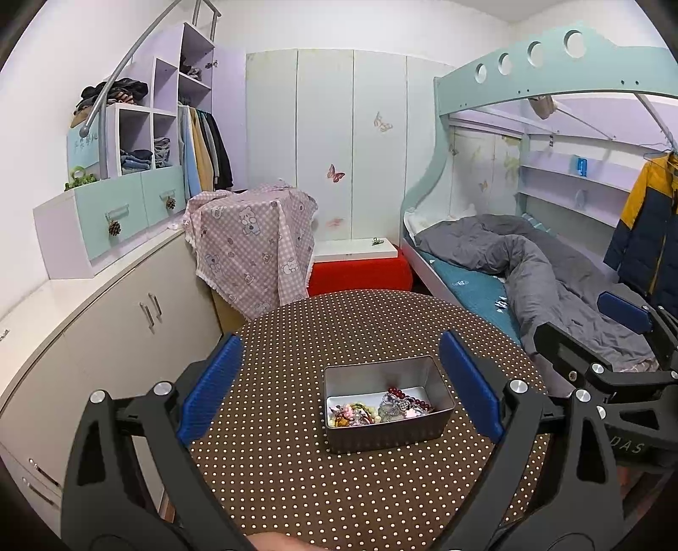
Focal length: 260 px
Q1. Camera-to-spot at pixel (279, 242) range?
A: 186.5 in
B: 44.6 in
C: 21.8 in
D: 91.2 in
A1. B

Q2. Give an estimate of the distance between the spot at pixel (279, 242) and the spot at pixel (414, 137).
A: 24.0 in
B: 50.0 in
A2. B

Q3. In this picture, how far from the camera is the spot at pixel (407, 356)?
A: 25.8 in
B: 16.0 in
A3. B

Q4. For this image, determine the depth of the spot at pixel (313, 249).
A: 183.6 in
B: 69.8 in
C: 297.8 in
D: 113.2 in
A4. B

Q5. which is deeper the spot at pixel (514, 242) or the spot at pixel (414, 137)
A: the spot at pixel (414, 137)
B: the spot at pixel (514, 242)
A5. A

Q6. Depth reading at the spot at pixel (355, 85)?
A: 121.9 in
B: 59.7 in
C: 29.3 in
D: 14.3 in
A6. B

